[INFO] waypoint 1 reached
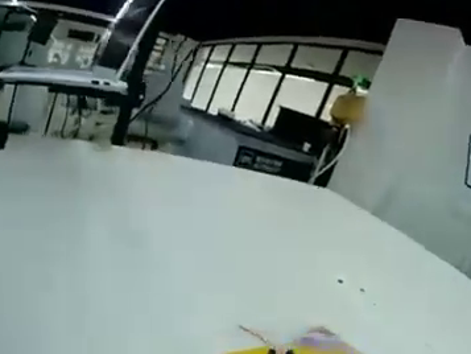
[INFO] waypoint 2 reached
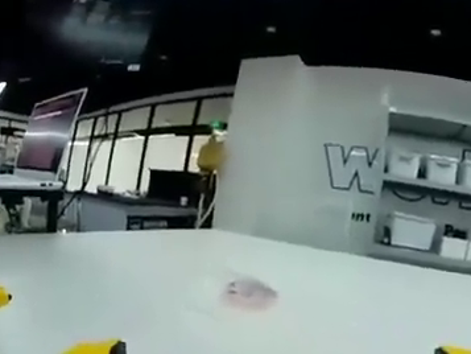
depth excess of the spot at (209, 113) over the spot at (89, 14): 12 ft
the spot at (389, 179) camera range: 6 ft
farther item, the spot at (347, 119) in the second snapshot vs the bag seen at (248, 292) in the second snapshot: The spot at (347, 119) in the second snapshot
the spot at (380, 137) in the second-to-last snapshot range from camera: 8 ft
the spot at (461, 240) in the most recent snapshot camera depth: 6 ft
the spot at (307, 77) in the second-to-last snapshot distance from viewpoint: 13 ft
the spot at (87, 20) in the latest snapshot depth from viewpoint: 2 ft
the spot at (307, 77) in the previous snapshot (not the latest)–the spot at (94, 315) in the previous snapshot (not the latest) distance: 14 ft
